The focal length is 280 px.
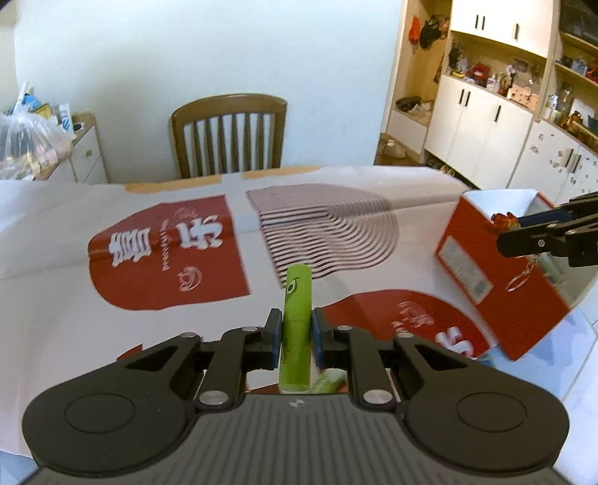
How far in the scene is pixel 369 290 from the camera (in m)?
0.322

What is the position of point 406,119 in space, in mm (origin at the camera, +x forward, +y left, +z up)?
(2540, -1148, 1347)

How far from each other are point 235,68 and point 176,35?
27.0cm

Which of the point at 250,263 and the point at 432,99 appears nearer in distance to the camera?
the point at 250,263

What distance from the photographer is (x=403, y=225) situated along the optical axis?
0.425 m

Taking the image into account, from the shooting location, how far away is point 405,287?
13.07 inches

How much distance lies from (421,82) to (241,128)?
2573mm

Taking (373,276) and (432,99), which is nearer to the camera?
(373,276)

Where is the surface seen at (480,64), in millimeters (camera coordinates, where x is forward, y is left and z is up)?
(1711, -1678, 1682)

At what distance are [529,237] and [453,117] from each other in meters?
2.485

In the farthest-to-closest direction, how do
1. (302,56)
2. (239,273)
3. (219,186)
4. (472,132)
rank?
(472,132) → (302,56) → (219,186) → (239,273)

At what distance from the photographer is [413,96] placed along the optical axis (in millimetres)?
2579

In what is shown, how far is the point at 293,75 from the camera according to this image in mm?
969

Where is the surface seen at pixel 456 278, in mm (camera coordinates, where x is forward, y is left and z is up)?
(347, -224, -41)

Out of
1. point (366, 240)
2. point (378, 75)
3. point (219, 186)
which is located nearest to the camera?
point (366, 240)

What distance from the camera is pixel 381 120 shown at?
124.3 cm

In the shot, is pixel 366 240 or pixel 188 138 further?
pixel 188 138

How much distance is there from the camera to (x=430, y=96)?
95.36 inches

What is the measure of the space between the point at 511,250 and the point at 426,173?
20.30 inches

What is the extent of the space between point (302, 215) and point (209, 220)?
0.133 meters

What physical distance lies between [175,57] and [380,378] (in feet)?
3.628

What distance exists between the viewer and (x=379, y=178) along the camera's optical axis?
21.09 inches

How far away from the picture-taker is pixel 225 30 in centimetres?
75.9
